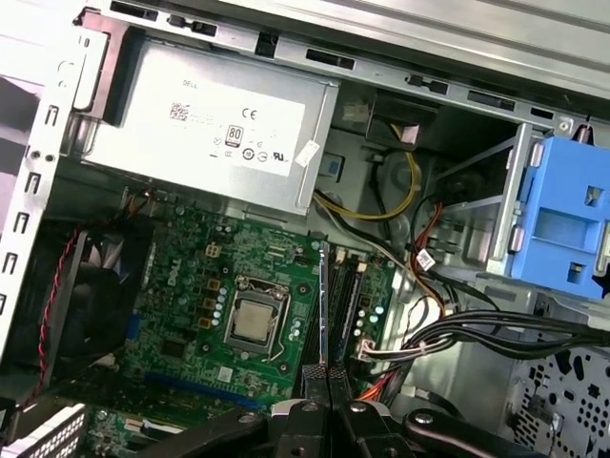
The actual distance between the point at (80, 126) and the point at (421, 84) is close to 19.3 centimetres.
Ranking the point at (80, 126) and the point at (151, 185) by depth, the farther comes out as the point at (151, 185).
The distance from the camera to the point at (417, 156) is 35.9 centimetres.
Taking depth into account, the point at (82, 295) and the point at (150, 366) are 14.4 centimetres apart.
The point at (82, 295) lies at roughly 23.6 centimetres from the camera.
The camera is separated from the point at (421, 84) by 20.6 centimetres.
